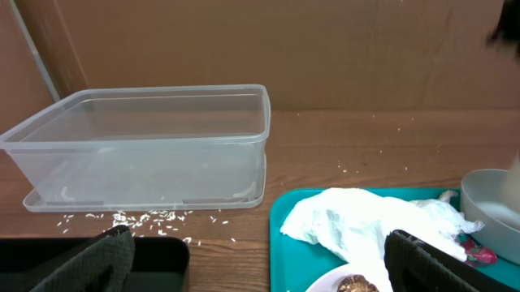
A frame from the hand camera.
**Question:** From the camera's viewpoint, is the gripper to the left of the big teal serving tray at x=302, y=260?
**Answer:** Yes.

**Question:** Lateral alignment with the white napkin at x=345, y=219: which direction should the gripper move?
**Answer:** Right.

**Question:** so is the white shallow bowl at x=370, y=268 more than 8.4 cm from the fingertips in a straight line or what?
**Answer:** Yes.

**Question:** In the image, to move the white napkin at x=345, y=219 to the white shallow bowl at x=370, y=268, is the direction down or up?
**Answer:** Down.

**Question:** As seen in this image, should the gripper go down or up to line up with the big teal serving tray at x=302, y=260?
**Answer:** Down.

